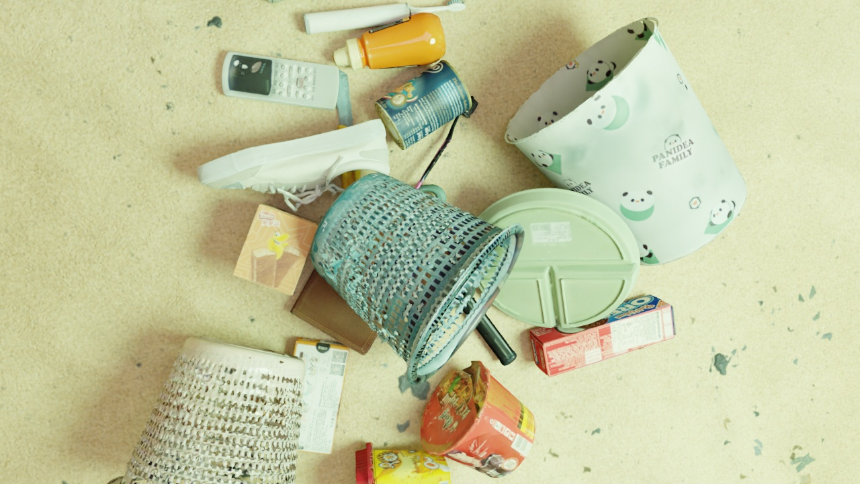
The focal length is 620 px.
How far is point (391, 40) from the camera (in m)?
0.787
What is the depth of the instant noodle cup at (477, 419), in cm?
84.6
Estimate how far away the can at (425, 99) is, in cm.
82.4
